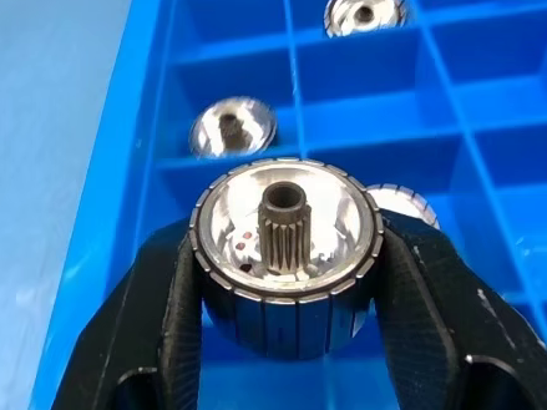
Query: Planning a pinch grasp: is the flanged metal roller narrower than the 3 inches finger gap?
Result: yes
